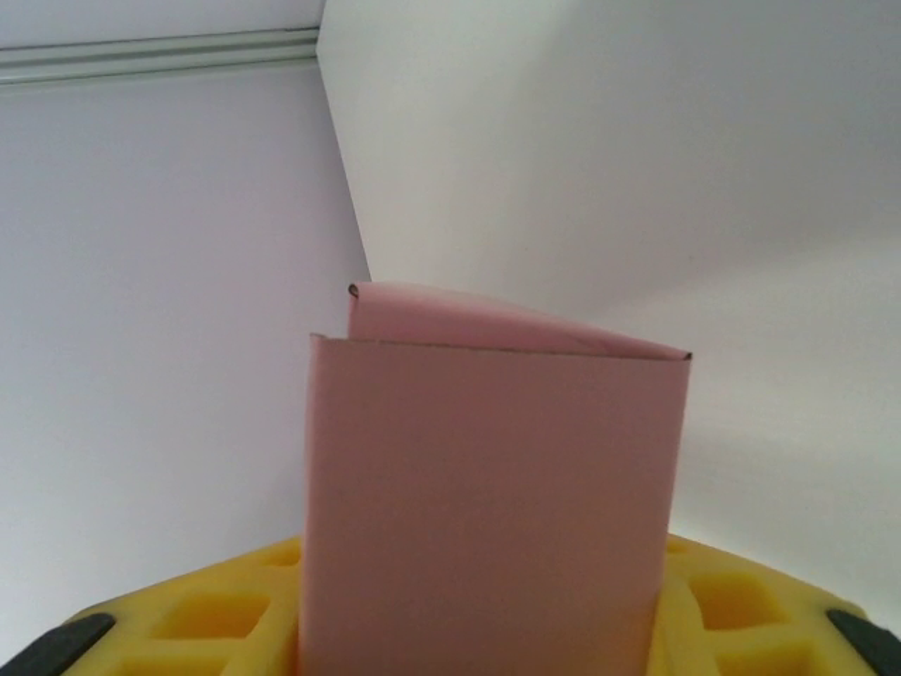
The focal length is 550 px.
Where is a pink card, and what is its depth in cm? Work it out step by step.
Position in the image: (493, 442)
Edge pixels: (306, 478), (671, 491)
Size in the image = √((671 − 306)² + (491 − 478)²) = 365 px
Actual size ≈ 4.2 cm
Depth = focal length × actual size / size in the image = 550 × 4.2 / 365 = 6.3 cm
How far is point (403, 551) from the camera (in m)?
0.06
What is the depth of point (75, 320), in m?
0.67
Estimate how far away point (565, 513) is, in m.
0.06
